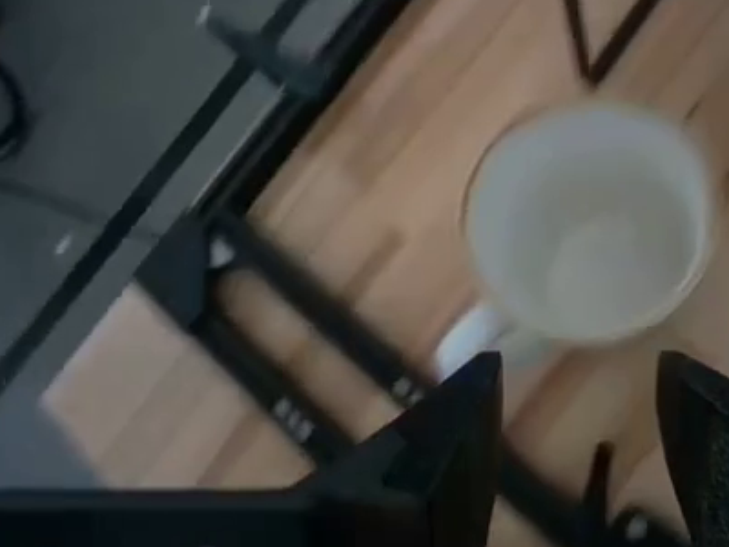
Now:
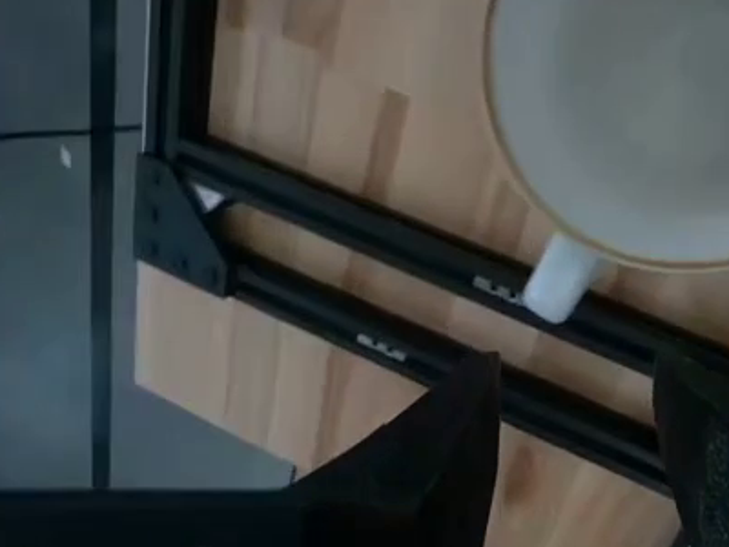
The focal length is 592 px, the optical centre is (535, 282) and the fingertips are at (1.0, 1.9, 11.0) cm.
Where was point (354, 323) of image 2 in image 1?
[281, 392]
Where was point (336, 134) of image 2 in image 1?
[340, 248]
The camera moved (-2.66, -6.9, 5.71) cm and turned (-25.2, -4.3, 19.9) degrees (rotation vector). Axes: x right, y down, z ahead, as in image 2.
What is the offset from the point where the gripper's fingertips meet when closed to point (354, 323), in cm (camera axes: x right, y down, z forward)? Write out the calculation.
Same point in image 1: (281, 392)
Lens distortion: small
Without the rotation = (281, 392) rotated by (25.2, 4.3, -19.9) degrees = (341, 204)
Parallax in y = 204 − 323 = -119 px
Pixels from centre = 204 − 282 = -78 px
Depth = (focal length × move down − pixels from centre × move ahead) / parallax = (592 × (-6.9) − (-78) × 5.71) / (-119) = (-4084.8 − (-445.38)) / (-119) = -3639.42 / (-119) = 30.6 cm
Right of the camera = (x − centre x) × depth / focal length = (354 − 535) × 30.6 / 592 = -9.4 cm
Down from the camera = (y − centre y) × depth / focal length = (323 − 282) × 30.6 / 592 = 2.1 cm
From the fingertips = (right, down, depth) − fingertips = (-9.4, 2.1, 30.6) − (1.0, 1.9, 11.0) = (-10.4, 0.2, 19.6) cm
Between the fingers? no
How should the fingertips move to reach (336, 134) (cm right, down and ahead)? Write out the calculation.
Same point in image 1: (340, 248)
Lens distortion: small
Without the rotation = (340, 248) rotated by (25.2, 4.3, -19.9) degrees = (323, 43)
Parallax in y = 43 − 134 = -91 px
Pixels from centre = 43 − 282 = -239 px
Depth = (focal length × move down − pixels from centre × move ahead) / parallax = (592 × (-6.9) − (-239) × 5.71) / (-91) = (-4084.8 − (-1364.69)) / (-91) = -2720.11 / (-91) = 29.9 cm
Right of the camera = (x − centre x) × depth / focal length = (336 − 535) × 29.9 / 592 = -10.1 cm
Down from the camera = (y − centre y) × depth / focal length = (134 − 282) × 29.9 / 592 = -7.5 cm
From the fingertips = (right, down, depth) − fingertips = (-10.1, -7.5, 29.9) − (1.0, 1.9, 11.0) = (-11.1, -9.4, 18.9) cm
Between the fingers? no
